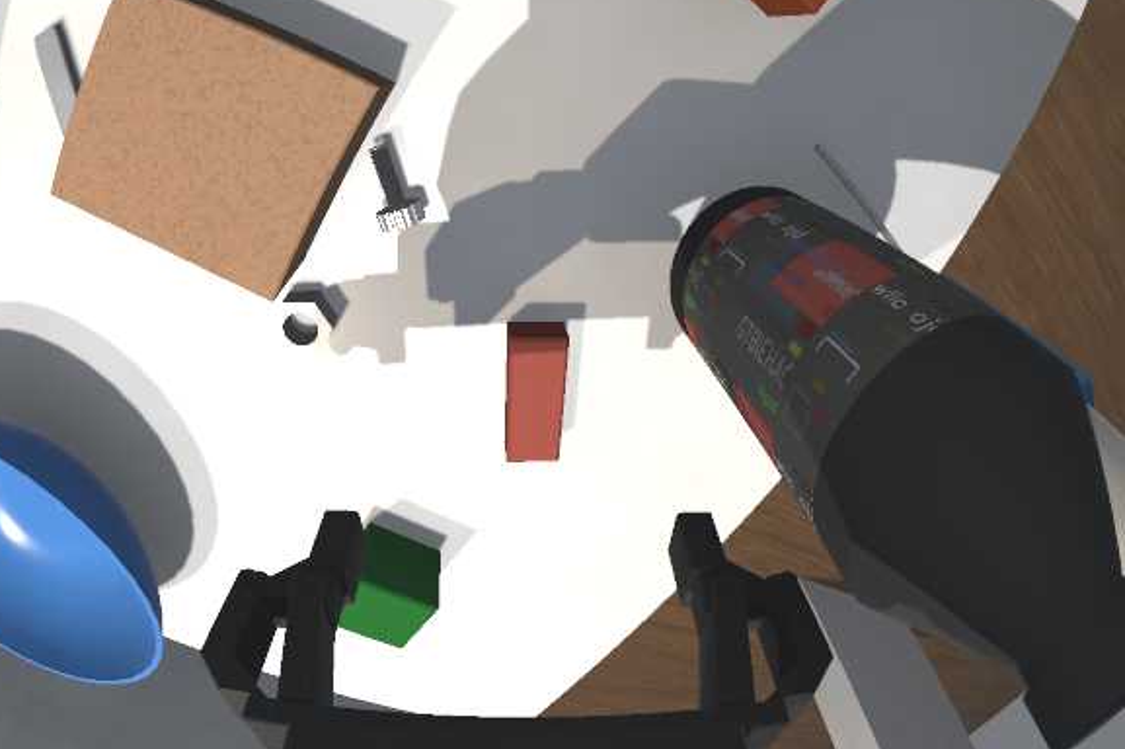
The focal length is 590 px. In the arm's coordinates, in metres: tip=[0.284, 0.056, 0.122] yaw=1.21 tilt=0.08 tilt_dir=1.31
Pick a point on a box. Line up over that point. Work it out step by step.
Box: pixel (213, 133)
Going straight down, the gripper lands at: (501, 388)
Error right in the picture ≈ -0.073 m
Error up in the picture ≈ 0.102 m
Picture right, in the arm's axes = (cos(yaw), sin(yaw)) = (cos(1.21), sin(1.21)) = (0.353, 0.936)
Picture up, in the arm's axes = (-sin(yaw), cos(yaw)) = (-0.936, 0.353)
Move = error right × picture right + error up × picture up = -0.073 × (0.353, 0.936) + 0.102 × (-0.936, 0.353) = (-0.121, -0.032) m
Goal = tip + move = (0.284, 0.056) + (-0.121, -0.032) = (0.163, 0.024) m
Length of the move = √((-0.121)² + (-0.032)²) = 0.125 m
Lined up already (within 0.02 m)? 0.125 ≥ 0.02, so no
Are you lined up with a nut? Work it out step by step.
Nut: pixel (295, 334)
Going straight down, the gripper lands at: (501, 388)
Error right in the picture ≈ -0.070 m
Error up in the picture ≈ 0.028 m
Picture right, in the arm's axes = (cos(yaw), sin(yaw)) = (cos(1.21), sin(1.21)) = (0.353, 0.936)
Picture up, in the arm's axes = (-sin(yaw), cos(yaw)) = (-0.936, 0.353)
Move = error right × picture right + error up × picture up = -0.070 × (0.353, 0.936) + 0.028 × (-0.936, 0.353) = (-0.051, -0.056) m
Goal = tip + move = (0.284, 0.056) + (-0.051, -0.056) = (0.233, 0.000) m
Length of the move = √((-0.051)² + (-0.056)²) = 0.076 m
Lined up (within 0.02 m)? 0.076 ≥ 0.02, so no
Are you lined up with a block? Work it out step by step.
Block: pixel (535, 391)
Going straight down, the gripper lands at: (501, 388)
Error right in the picture ≈ 0.011 m
Error up in the picture ≈ 0.007 m
Picture right, in the arm's axes = (cos(yaw), sin(yaw)) = (cos(1.21), sin(1.21)) = (0.353, 0.936)
Picture up, in the arm's axes = (-sin(yaw), cos(yaw)) = (-0.936, 0.353)
Move = error right × picture right + error up × picture up = 0.011 × (0.353, 0.936) + 0.007 × (-0.936, 0.353) = (-0.003, 0.013) m
Goal = tip + move = (0.284, 0.056) + (-0.003, 0.013) = (0.281, 0.069) m
Length of the move = √((-0.003)² + 0.013²) = 0.013 m
Lined up (within 0.02 m)? 0.013 < 0.02, so yes
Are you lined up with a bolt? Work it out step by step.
Bolt: pixel (390, 184)
Going straight down, the gripper lands at: (501, 388)
Error right in the picture ≈ -0.032 m
Error up in the picture ≈ 0.078 m
Picture right, in the arm's axes = (cos(yaw), sin(yaw)) = (cos(1.21), sin(1.21)) = (0.353, 0.936)
Picture up, in the arm's axes = (-sin(yaw), cos(yaw)) = (-0.936, 0.353)
Move = error right × picture right + error up × picture up = -0.032 × (0.353, 0.936) + 0.078 × (-0.936, 0.353) = (-0.084, -0.002) m
Goal = tip + move = (0.284, 0.056) + (-0.084, -0.002) = (0.200, 0.054) m
Length of the move = √((-0.084)² + (-0.002)²) = 0.084 m
Lined up (within 0.02 m)? 0.084 ≥ 0.02, so no
